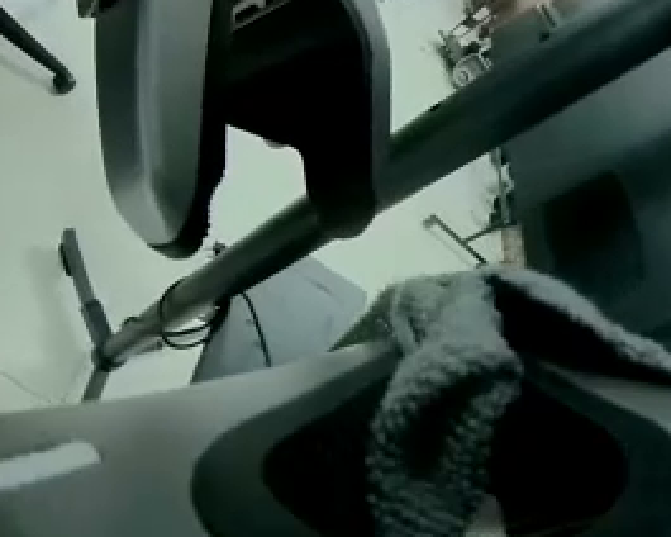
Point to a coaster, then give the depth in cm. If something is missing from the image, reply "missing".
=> missing
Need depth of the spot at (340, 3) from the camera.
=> Approx. 12 cm.
